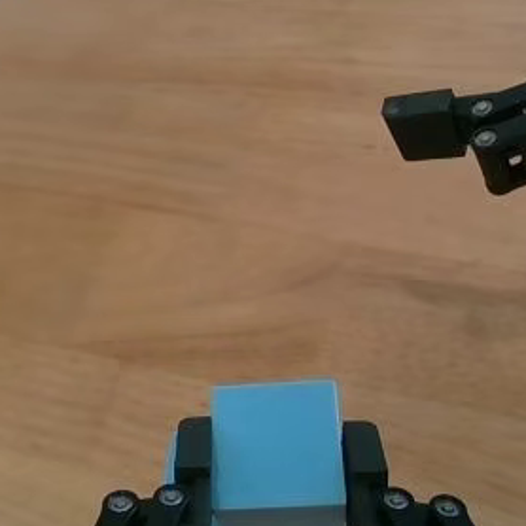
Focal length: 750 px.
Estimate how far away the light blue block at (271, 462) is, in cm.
16.5
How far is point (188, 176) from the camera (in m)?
0.35
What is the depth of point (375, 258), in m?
0.31
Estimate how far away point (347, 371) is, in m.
0.28
